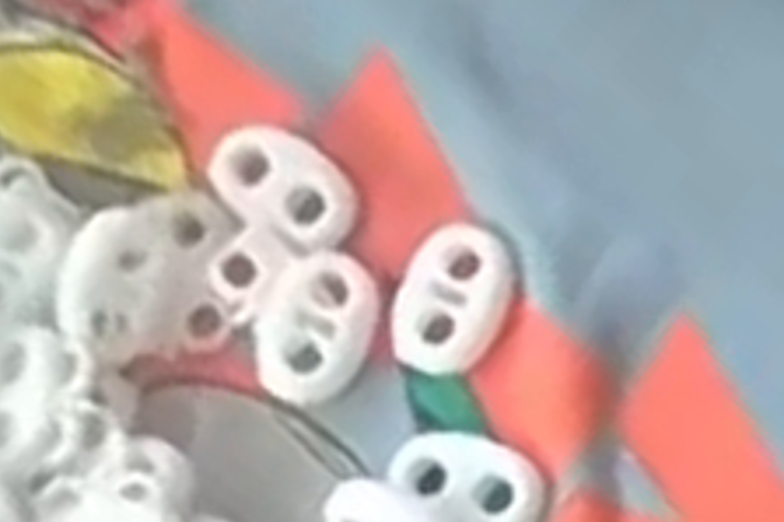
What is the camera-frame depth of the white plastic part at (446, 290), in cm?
32.9
